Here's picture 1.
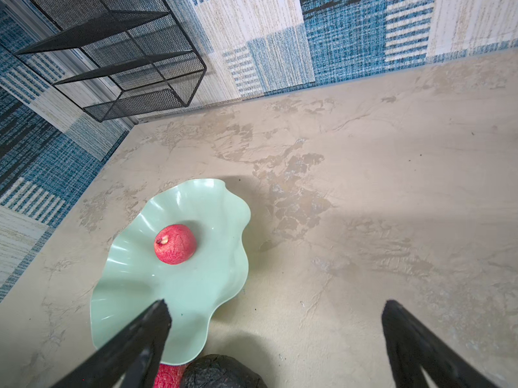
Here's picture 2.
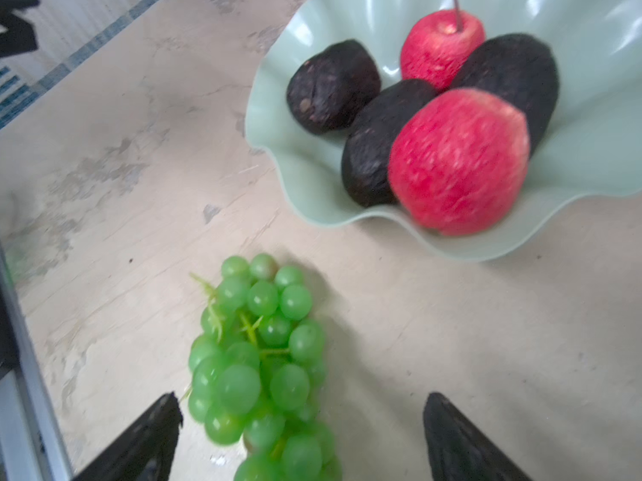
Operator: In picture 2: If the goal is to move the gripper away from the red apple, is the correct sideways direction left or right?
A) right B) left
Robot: B
